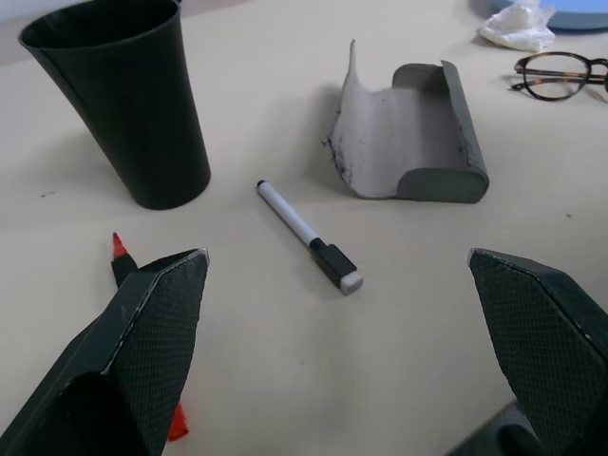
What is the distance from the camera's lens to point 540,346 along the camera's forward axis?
0.072m

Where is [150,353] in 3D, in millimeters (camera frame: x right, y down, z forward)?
(-27, 22, 67)

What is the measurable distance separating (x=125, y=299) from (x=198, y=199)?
8.16 inches

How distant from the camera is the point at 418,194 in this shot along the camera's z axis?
0.246m

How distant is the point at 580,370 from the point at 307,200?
20.5 centimetres

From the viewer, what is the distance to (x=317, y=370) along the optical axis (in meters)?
0.178

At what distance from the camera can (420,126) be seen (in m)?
0.301

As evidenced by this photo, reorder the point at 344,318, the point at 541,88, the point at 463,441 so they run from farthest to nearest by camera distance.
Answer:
the point at 541,88
the point at 344,318
the point at 463,441

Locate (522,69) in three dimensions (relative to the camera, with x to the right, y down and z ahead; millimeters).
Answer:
(207, -152, 351)

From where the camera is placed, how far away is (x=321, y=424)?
16.3 centimetres

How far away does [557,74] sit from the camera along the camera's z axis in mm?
340

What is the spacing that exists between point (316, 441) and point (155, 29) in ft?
0.693

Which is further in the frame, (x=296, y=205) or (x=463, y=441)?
(x=296, y=205)

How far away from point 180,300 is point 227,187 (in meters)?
0.199

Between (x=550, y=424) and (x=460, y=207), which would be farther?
(x=460, y=207)

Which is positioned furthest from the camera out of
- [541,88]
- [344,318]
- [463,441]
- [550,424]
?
[541,88]

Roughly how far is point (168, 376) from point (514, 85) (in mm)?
378

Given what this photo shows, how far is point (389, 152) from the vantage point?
11.15 inches

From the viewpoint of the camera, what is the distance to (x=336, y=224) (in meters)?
0.239

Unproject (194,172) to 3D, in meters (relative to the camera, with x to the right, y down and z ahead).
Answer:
(-0.076, -0.040, 0.261)

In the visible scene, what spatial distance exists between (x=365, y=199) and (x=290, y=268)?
7.3 cm

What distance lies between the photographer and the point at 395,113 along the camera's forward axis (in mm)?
319

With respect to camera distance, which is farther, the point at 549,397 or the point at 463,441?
the point at 463,441
